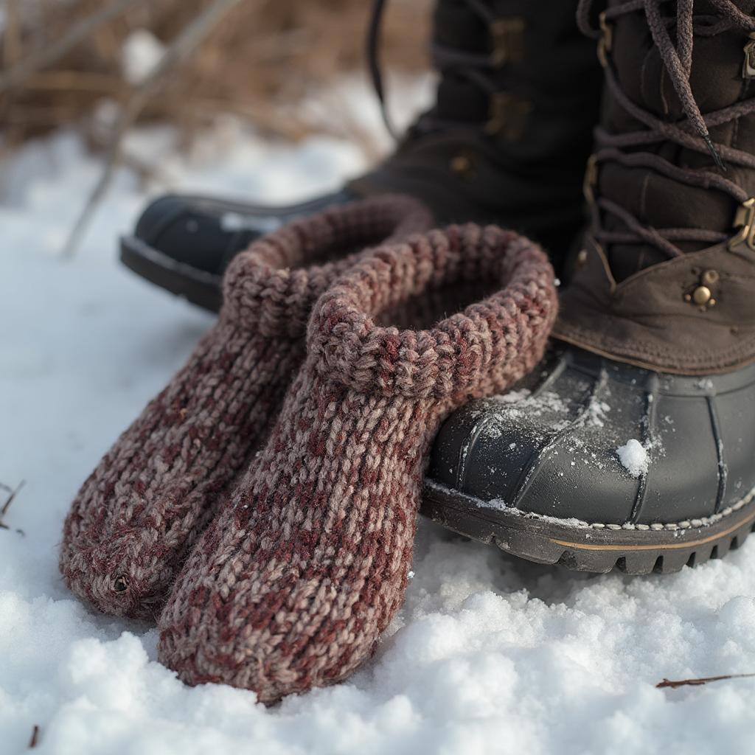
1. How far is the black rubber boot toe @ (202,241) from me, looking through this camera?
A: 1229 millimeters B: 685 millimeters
B: 685 millimeters
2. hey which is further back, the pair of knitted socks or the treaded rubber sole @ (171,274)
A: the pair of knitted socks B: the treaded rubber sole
B: the treaded rubber sole
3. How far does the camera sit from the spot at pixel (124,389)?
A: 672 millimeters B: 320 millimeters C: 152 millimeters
A: 672 millimeters
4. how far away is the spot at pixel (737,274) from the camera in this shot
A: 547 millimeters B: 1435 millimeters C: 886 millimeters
A: 547 millimeters
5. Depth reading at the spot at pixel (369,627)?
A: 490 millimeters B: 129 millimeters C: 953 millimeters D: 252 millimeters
A: 490 millimeters
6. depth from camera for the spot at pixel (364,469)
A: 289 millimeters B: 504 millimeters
B: 504 millimeters
